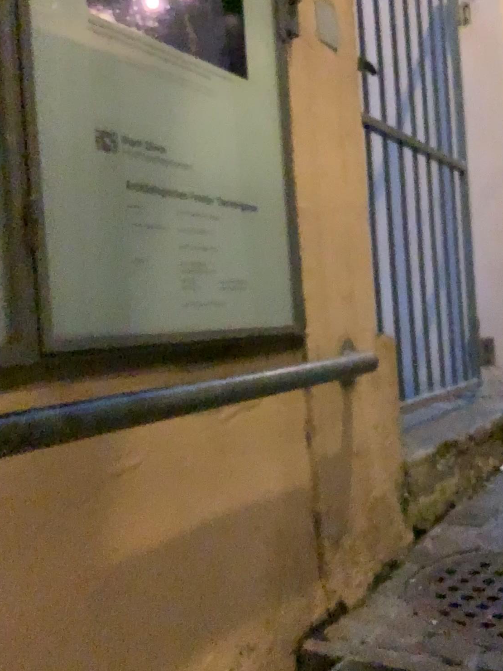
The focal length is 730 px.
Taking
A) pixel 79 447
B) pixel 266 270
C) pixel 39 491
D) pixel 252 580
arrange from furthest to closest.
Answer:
pixel 266 270, pixel 252 580, pixel 79 447, pixel 39 491

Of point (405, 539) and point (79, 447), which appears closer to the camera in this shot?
point (79, 447)

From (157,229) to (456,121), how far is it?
2163 millimetres

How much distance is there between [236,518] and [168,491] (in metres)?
0.18

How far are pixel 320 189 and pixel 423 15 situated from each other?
1.71 metres

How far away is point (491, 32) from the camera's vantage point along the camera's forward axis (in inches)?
110

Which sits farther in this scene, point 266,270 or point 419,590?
point 419,590

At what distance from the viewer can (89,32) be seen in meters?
0.94

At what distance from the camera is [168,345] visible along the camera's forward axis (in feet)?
3.48

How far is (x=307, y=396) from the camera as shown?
1.36m

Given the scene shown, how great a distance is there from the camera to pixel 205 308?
1124 mm

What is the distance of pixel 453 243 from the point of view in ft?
8.41

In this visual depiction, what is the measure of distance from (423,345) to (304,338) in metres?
1.13

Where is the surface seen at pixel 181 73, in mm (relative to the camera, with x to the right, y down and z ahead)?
(-105, -393, 1095)

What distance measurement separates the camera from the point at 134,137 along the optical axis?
3.30ft

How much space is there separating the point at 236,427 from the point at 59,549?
0.40m

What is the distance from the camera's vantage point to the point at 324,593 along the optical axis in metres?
1.37

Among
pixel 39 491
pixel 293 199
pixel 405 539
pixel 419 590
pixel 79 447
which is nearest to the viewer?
pixel 39 491

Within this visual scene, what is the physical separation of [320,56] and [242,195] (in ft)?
1.49

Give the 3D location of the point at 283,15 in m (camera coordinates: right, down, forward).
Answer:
(0.06, -0.60, 1.36)

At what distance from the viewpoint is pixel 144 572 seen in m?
0.98

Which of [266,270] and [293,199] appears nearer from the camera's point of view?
[266,270]

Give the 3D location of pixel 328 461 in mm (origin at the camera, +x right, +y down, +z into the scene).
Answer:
(145, 238, 1390)
